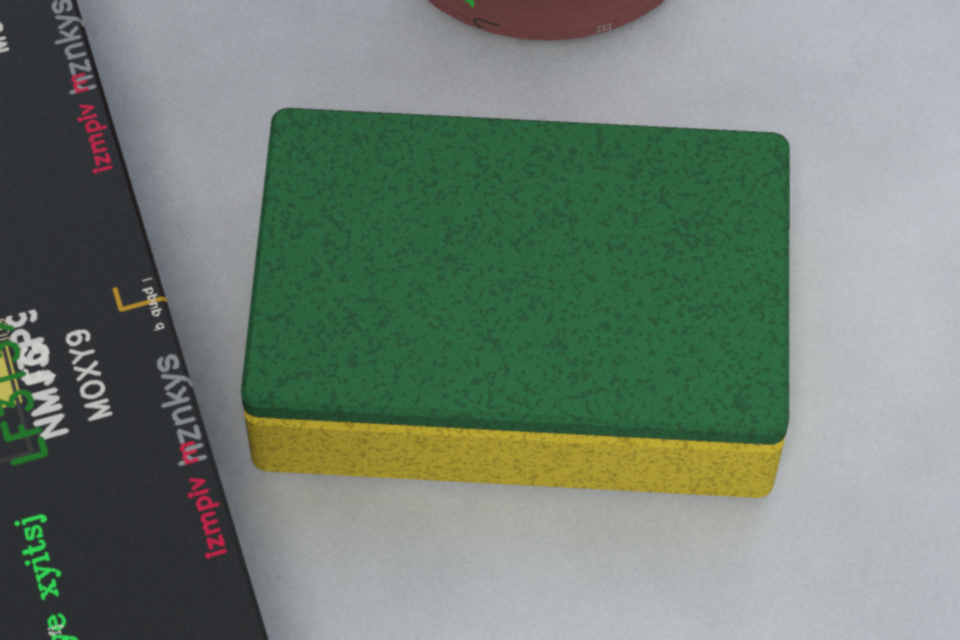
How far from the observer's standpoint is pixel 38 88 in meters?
0.449

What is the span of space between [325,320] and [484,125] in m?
0.049

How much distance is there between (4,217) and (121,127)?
82 mm

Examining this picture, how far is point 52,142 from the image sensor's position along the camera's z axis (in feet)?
1.457

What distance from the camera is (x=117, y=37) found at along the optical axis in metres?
0.526

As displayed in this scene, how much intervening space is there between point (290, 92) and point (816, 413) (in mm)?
121

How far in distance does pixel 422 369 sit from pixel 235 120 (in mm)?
84

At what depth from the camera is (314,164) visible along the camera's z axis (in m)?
0.478

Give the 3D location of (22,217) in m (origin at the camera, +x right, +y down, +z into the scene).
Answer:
(-0.075, -0.017, 0.437)

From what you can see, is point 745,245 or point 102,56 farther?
point 102,56

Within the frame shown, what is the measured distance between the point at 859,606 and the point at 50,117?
164 millimetres

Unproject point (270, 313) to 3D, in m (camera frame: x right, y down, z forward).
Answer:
(-0.037, -0.001, 0.464)

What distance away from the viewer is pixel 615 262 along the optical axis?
469mm

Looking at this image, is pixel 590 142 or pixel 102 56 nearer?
pixel 590 142

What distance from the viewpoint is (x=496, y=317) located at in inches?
18.24

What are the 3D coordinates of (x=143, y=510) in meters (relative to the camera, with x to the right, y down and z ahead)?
(-0.052, 0.030, 0.412)

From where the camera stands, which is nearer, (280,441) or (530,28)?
(280,441)

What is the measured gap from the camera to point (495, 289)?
46.6 centimetres

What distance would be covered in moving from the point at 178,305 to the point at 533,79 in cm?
8.4

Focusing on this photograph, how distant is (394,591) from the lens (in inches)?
18.49

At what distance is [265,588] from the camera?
47.0cm
